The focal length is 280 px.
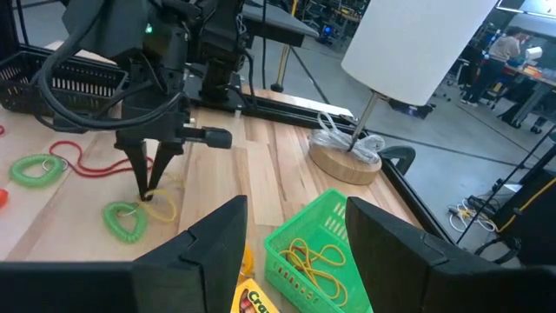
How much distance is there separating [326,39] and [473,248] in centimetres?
469.5

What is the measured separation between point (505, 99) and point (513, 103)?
14.5 cm

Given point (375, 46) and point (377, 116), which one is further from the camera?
point (377, 116)

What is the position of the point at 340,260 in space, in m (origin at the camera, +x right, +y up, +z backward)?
(0.081, -0.128, -0.354)

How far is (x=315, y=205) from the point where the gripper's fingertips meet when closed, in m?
0.24

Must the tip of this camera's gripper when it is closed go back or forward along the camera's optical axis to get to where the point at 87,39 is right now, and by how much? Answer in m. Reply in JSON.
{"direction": "forward", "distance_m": 0.115}

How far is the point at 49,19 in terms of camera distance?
264.4 cm

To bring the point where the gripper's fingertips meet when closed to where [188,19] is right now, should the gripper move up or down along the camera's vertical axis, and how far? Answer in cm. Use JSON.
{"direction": "up", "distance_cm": 16.0}

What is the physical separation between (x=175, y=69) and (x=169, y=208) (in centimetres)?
16.4

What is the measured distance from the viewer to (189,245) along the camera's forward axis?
6.6 cm

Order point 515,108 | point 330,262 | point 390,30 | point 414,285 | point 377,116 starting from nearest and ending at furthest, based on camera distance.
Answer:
point 414,285 < point 330,262 < point 390,30 < point 377,116 < point 515,108

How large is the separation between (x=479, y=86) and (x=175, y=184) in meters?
6.13

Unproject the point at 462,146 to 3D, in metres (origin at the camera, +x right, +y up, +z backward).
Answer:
(2.377, 0.151, -3.581)

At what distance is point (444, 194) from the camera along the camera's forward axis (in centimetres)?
240.2

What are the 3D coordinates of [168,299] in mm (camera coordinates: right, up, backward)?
(-17, -22, -43)

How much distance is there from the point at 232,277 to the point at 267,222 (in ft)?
0.97

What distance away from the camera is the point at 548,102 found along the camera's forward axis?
182.38 inches

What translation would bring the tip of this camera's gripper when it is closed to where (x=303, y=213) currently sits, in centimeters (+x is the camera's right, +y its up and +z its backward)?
(2.0, -4.5, -21.5)

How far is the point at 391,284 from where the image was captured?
0.247 ft

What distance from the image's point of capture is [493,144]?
13.336 ft

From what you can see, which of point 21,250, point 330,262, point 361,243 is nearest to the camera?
point 361,243

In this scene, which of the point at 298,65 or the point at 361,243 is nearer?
the point at 361,243

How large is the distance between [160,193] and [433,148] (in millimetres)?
3483

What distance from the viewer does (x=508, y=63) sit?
4.62 m

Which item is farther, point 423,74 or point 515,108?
point 515,108

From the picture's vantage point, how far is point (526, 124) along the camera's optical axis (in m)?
5.08

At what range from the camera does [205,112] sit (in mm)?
567
